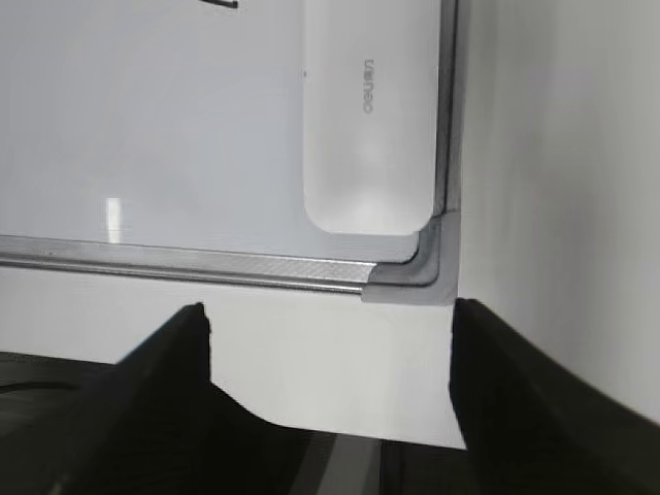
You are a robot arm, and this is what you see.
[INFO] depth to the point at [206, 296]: 29.3 centimeters
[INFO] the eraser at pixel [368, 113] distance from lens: 22.9 centimeters
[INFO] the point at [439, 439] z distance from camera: 27.4 centimeters
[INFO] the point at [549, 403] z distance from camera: 7.8 centimeters
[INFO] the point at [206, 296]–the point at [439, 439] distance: 15.1 centimeters
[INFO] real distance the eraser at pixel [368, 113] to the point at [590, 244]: 13.0 centimeters
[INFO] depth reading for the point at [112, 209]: 29.0 centimeters
